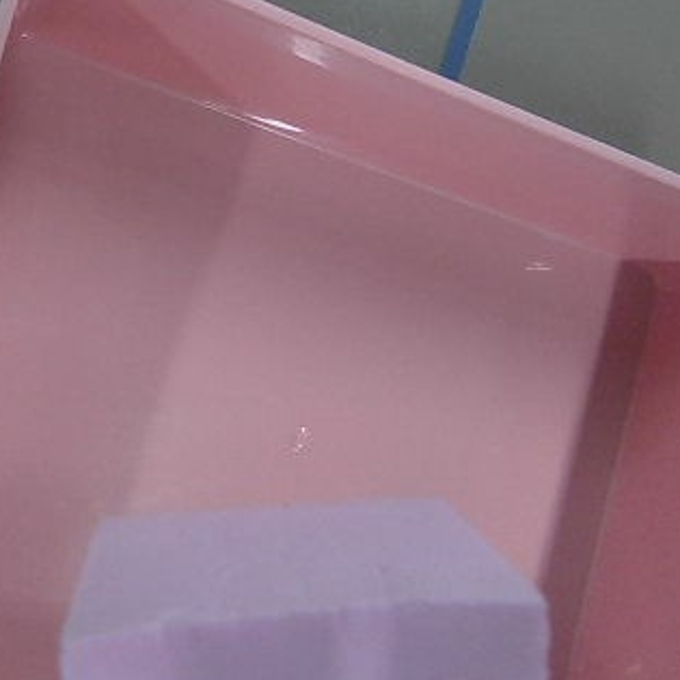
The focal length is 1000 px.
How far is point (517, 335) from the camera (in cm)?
42.1
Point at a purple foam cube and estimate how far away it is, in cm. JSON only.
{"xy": [378, 609], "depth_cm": 13.2}
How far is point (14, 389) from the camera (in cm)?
35.0
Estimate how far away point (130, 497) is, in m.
0.364
